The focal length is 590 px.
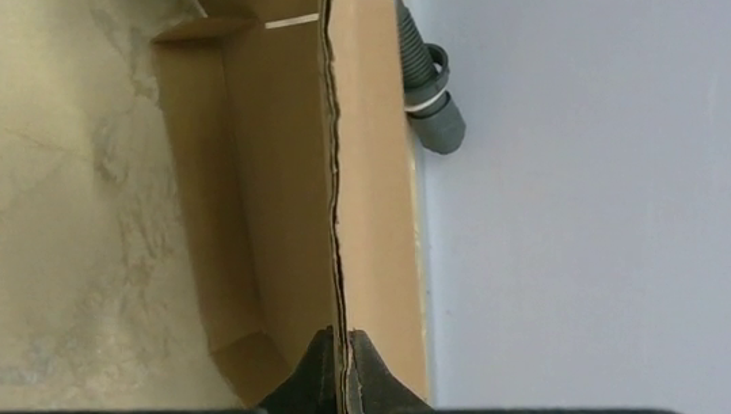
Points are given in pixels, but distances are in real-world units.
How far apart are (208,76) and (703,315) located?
484 millimetres

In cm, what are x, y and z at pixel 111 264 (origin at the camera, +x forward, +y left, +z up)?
(41.9, 18.3, -4.1)

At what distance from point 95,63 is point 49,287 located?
0.15 m

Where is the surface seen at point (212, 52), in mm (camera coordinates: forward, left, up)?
(456, 120, 120)

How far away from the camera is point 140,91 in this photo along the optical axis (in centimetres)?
42.3

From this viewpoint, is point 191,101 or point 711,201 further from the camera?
point 711,201

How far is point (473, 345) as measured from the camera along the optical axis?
0.72 m

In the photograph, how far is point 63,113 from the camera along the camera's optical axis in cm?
38.5

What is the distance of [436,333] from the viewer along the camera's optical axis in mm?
754

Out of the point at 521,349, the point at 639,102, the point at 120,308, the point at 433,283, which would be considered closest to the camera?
the point at 120,308

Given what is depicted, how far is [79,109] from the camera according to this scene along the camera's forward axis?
1.289ft

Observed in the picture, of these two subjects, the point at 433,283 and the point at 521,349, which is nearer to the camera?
the point at 521,349

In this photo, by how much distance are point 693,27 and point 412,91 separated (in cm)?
24.7

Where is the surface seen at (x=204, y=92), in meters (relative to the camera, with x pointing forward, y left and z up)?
(0.458, 0.127, 0.089)

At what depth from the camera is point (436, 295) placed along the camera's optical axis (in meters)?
0.74

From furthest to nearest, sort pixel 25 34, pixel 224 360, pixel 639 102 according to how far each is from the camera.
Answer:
pixel 639 102 → pixel 224 360 → pixel 25 34

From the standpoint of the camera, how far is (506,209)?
2.140 ft

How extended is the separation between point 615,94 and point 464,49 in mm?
167

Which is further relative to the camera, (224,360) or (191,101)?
(224,360)

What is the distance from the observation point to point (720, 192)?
1.677ft

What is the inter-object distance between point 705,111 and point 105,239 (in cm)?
49.5

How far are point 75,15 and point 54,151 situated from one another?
9.1cm

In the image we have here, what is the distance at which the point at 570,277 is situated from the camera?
62.0cm
